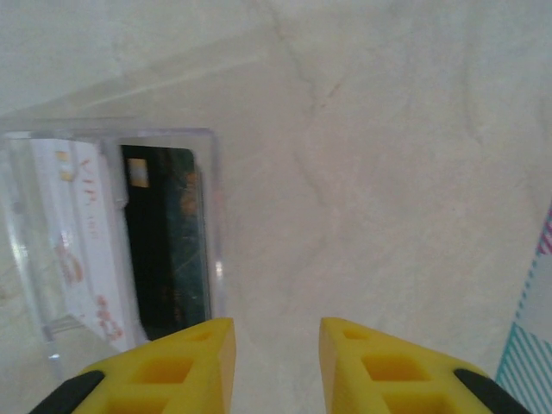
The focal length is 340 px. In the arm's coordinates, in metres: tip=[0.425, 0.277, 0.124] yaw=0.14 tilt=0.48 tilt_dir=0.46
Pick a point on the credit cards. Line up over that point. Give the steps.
Credit cards: pixel (159, 241)
Where the gripper would land: (190, 220)
Error right in the picture ≈ -0.022 m
Error up in the picture ≈ 0.011 m (measured in the arm's xy plane; from this camera angle, the point appears below the landing spot)
Picture right, in the arm's axes = (cos(yaw), sin(yaw)) = (cos(0.14), sin(0.14)) = (0.990, 0.140)
Picture up, in the arm's axes = (-sin(yaw), cos(yaw)) = (-0.140, 0.990)
Move = error right × picture right + error up × picture up = -0.022 × (0.990, 0.140) + 0.011 × (-0.140, 0.990) = (-0.023, 0.008) m
New position = tip + move = (0.425, 0.277) + (-0.023, 0.008) = (0.402, 0.285) m
Distance to move = √((-0.023)² + 0.008²) = 0.024 m
Lined up before moving (within 0.02 m)? 0.024 ≥ 0.02, so no
